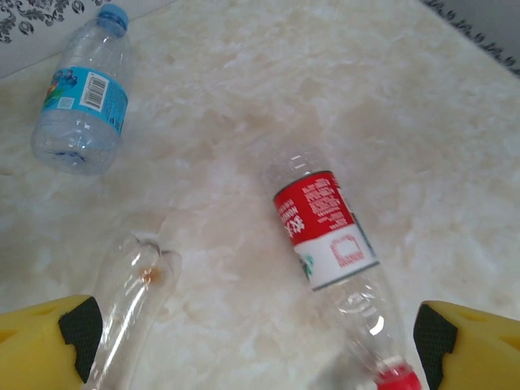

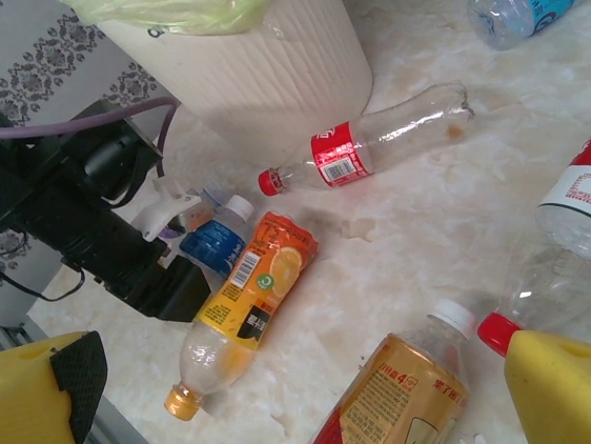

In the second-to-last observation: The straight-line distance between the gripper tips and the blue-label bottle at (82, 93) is 27.7cm.
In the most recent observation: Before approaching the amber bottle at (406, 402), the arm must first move 6.4cm right and 15.3cm down.
